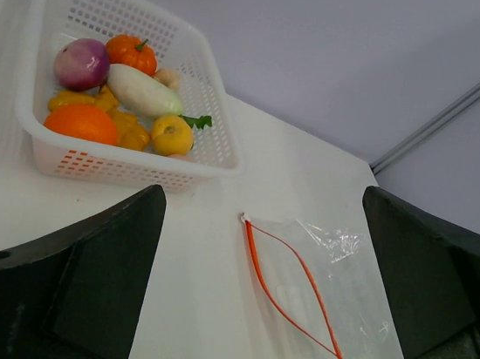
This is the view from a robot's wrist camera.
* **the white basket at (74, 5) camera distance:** 52.4 cm
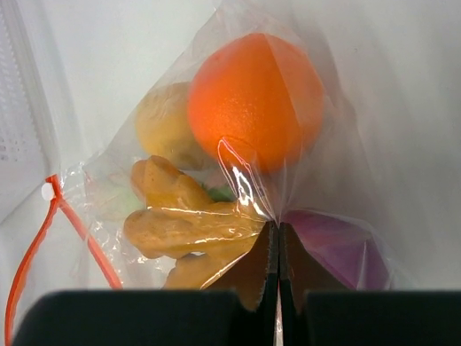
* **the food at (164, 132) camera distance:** 20.6 cm
